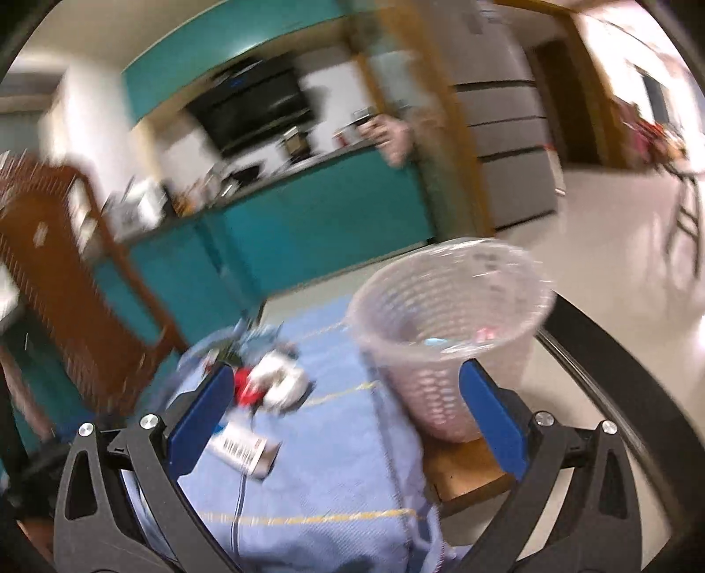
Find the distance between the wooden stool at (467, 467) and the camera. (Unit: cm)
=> 32.4
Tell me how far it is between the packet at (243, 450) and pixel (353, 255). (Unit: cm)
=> 160.5
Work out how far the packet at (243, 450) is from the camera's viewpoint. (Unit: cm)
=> 23.4
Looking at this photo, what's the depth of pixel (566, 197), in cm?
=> 168.8
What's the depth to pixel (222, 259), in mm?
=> 1429
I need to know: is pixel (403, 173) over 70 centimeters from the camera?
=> yes
